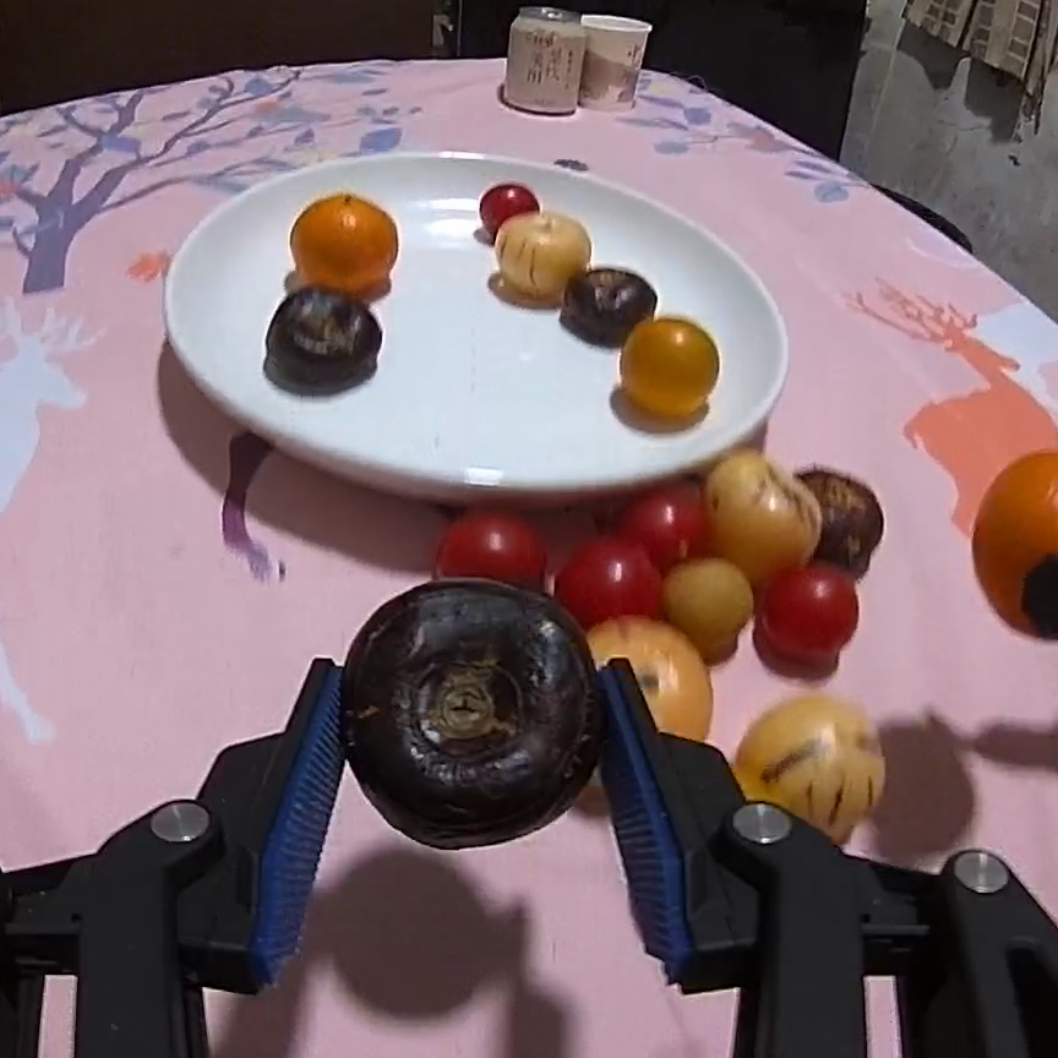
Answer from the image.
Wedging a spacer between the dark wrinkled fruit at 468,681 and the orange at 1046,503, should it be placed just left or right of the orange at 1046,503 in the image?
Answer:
Left
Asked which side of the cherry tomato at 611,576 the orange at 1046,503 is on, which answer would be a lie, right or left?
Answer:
Left
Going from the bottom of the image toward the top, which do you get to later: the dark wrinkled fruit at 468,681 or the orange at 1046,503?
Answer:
The orange
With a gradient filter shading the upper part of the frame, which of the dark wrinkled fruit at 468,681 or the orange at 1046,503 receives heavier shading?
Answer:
The orange
